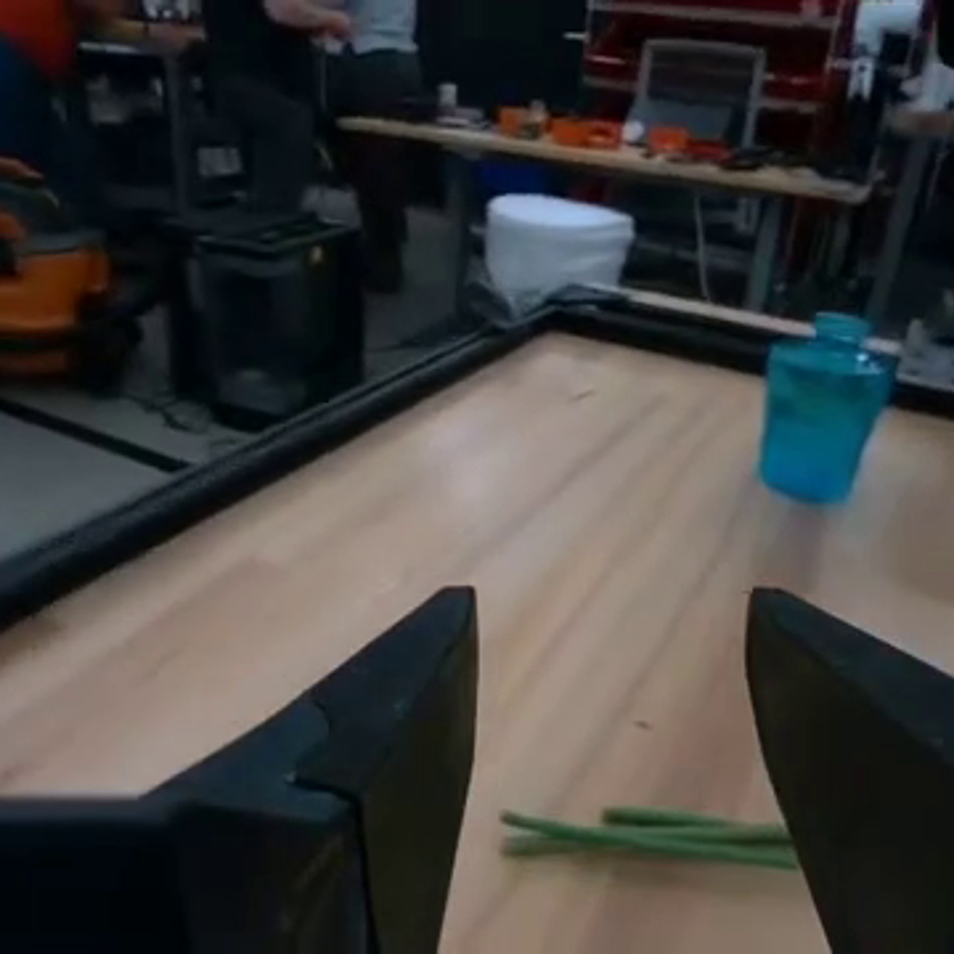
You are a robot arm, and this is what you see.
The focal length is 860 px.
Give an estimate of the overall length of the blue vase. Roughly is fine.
10 cm.

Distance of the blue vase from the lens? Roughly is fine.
46 cm.

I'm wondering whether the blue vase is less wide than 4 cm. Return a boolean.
False

